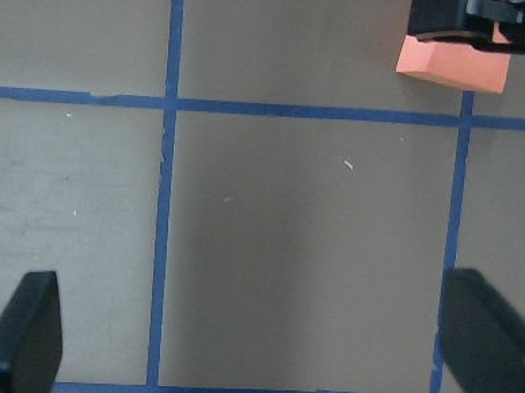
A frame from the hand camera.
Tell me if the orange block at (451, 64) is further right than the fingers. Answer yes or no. Yes.
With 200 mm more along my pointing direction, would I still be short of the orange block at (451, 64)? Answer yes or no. Yes.
